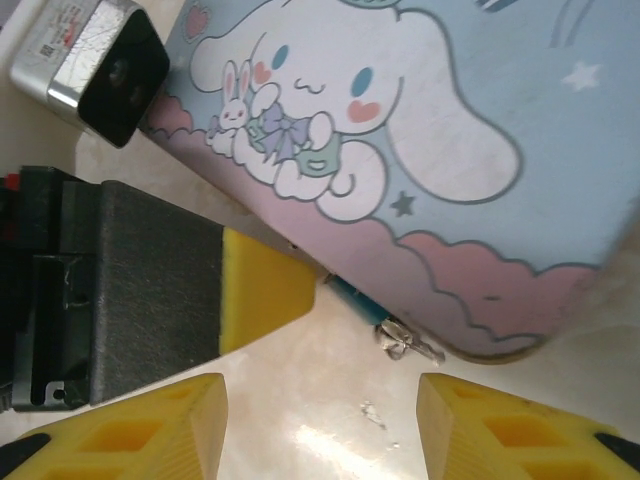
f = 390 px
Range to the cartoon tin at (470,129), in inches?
3.4
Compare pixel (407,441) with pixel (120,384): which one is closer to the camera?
pixel (120,384)
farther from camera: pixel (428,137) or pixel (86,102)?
pixel (86,102)
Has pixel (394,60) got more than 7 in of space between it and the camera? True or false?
false
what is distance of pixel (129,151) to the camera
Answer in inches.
12.3
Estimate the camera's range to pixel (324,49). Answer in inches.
4.4
